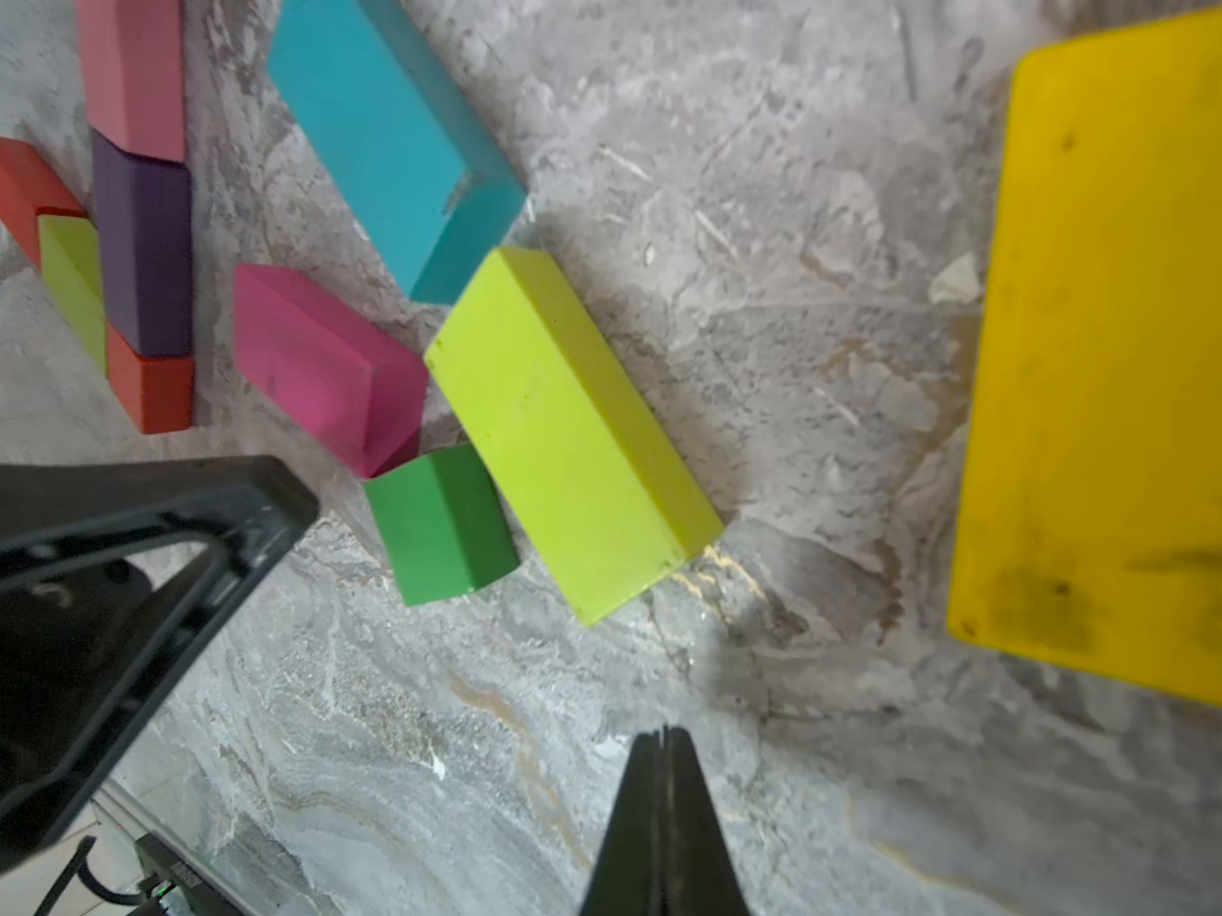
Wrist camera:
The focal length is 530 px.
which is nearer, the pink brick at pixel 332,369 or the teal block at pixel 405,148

Going with the teal block.

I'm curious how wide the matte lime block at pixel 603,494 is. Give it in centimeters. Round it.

Approximately 3 cm.

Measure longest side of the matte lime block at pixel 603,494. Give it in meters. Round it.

Looks like 0.06 m.

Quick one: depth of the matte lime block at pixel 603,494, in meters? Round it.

About 0.09 m from the camera.

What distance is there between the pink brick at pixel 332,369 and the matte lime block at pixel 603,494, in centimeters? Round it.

It's about 8 cm.

